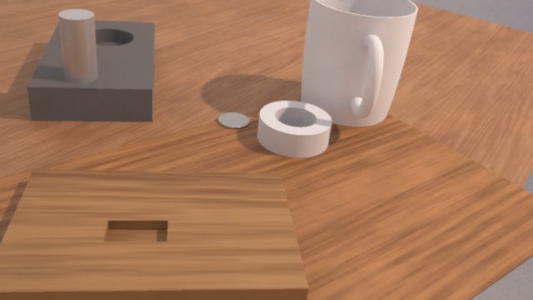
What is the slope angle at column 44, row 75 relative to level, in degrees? 0
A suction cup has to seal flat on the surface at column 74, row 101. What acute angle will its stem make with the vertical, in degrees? 90
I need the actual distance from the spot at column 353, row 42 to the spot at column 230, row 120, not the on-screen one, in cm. 11.2
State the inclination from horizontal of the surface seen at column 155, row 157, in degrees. 0
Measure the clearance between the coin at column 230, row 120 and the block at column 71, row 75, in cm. 5.1
